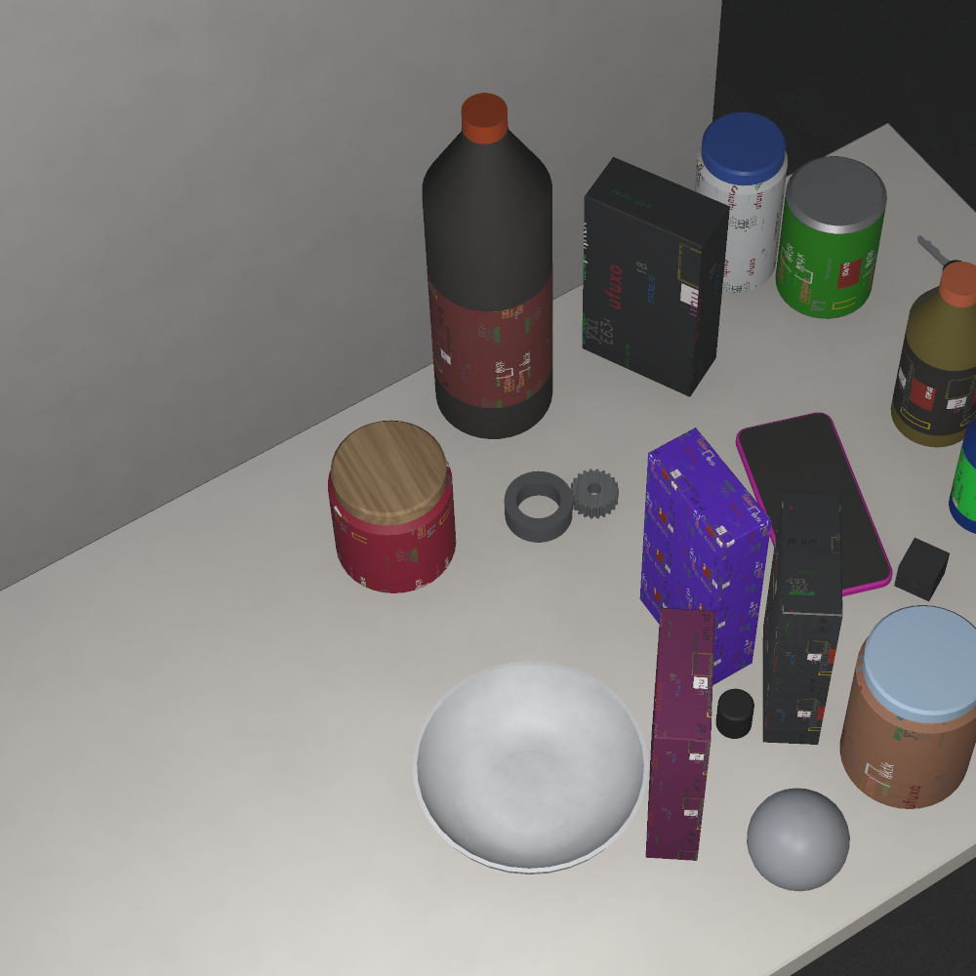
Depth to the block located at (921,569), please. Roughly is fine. roughly 6 ft
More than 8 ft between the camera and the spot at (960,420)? no
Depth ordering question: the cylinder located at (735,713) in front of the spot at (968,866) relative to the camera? yes
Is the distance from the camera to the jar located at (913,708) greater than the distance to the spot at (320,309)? no
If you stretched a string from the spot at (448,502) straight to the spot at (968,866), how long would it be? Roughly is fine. roughly 3 ft
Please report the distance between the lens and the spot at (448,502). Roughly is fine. roughly 6 ft
